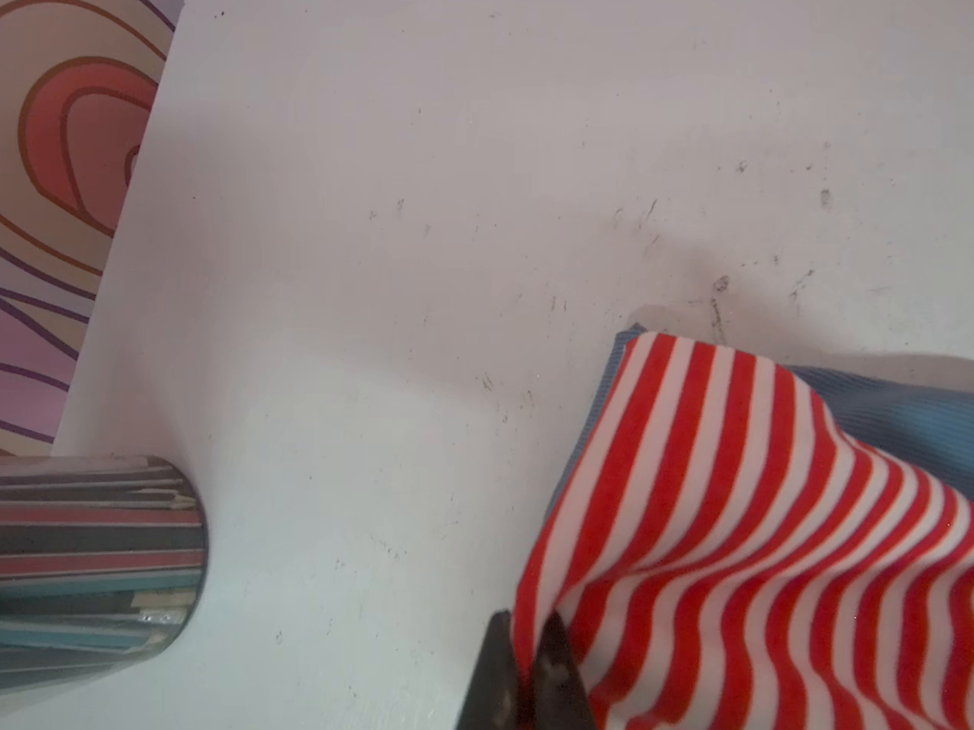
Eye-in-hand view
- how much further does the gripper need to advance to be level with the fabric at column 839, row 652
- 20 mm
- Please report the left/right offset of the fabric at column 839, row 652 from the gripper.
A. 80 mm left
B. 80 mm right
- B
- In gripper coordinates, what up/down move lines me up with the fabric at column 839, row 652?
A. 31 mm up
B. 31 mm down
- B
